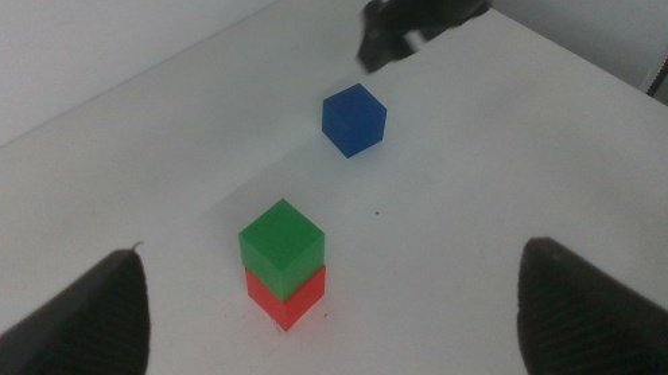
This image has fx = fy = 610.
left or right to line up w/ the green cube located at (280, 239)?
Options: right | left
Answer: left
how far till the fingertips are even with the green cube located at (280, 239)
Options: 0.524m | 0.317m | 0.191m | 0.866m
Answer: 0.317m
